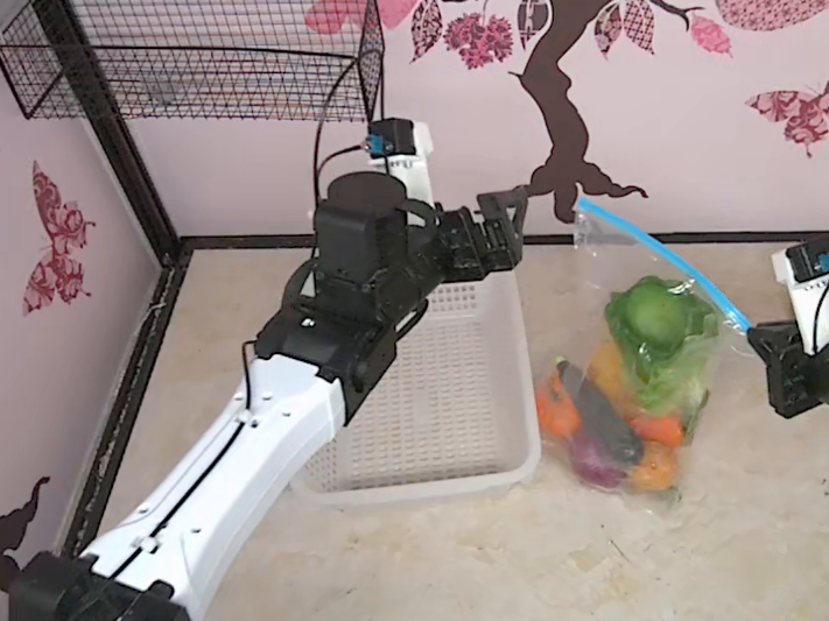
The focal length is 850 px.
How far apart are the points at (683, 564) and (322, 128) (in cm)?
62.4
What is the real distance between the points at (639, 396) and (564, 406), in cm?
14.3
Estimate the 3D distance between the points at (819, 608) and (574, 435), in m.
0.317
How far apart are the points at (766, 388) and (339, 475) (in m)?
0.510
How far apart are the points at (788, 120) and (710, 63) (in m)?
0.156
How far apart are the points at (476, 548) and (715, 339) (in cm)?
35.5
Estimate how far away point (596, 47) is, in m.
1.052
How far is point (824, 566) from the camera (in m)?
0.926
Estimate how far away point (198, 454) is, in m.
0.506
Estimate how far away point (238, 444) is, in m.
0.512
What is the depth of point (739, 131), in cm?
115.3
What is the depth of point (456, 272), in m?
0.726
